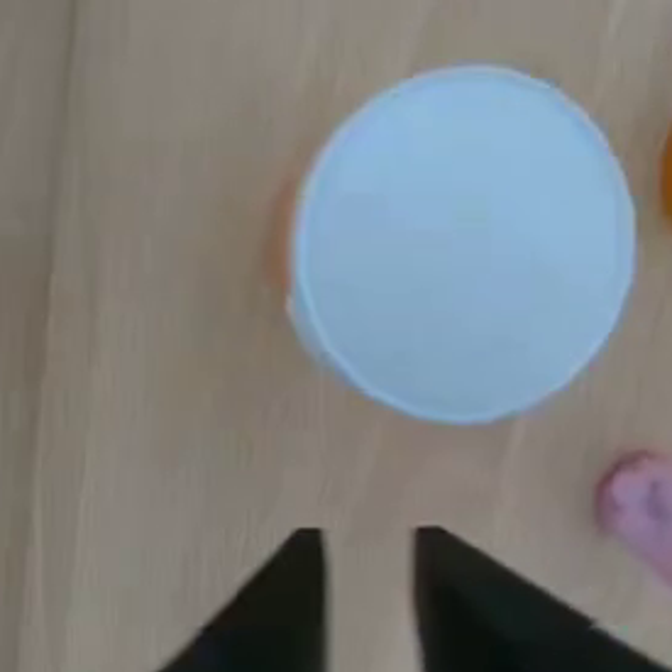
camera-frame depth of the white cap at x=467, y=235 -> 9.9 cm
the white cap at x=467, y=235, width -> 4.4 cm
